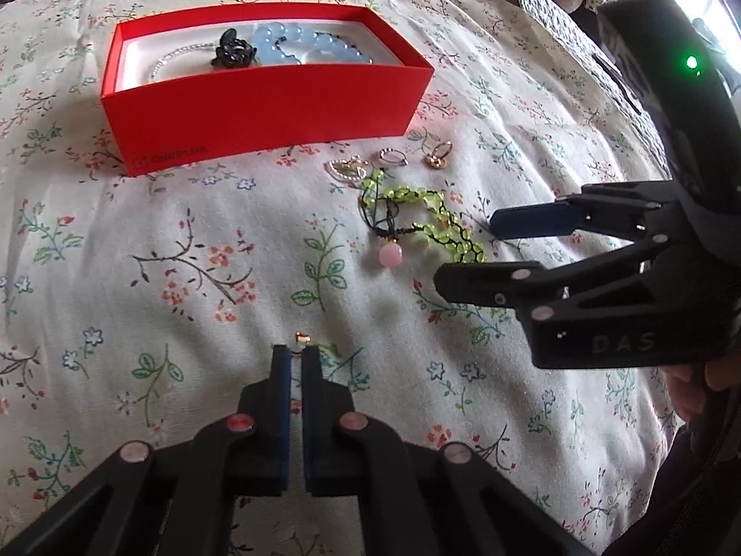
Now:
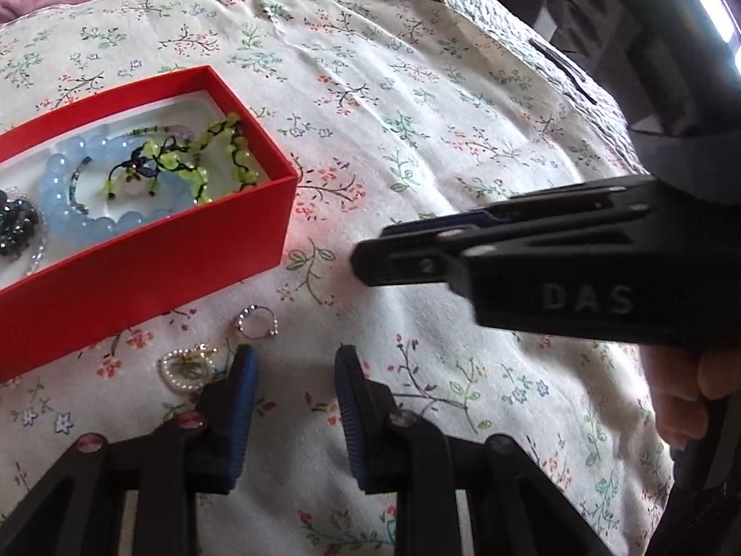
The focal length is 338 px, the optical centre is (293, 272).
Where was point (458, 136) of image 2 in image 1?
[522, 103]
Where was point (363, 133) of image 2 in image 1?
[456, 81]
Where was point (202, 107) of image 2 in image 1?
[361, 31]
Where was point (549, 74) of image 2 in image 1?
[603, 81]
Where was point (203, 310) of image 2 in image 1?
[355, 146]
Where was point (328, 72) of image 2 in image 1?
[431, 39]
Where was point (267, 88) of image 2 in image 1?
hidden
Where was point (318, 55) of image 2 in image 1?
[423, 26]
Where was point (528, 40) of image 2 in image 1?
[591, 54]
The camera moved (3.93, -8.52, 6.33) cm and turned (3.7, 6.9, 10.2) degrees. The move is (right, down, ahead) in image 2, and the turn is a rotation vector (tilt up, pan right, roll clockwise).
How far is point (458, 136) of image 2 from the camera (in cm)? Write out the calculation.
Same point in image 1: (522, 103)
Lens distortion: too large to triangulate
Depth by eye: about 23.2 cm
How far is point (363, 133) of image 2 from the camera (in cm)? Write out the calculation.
Same point in image 1: (456, 81)
Lens distortion: too large to triangulate
Depth by eye: about 20.9 cm
